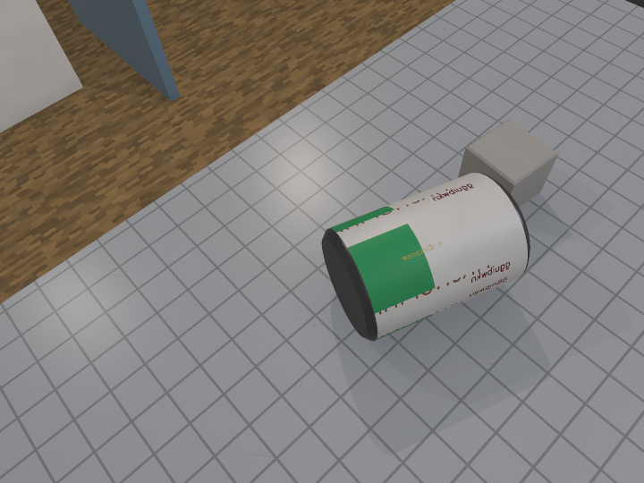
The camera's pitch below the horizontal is 57°.
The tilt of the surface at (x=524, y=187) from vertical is 0°.
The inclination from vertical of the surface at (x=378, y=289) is 51°.
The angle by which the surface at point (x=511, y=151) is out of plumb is 90°.
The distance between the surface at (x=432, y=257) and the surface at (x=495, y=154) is 0.115 m.
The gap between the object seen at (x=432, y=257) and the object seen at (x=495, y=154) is 0.020 m.
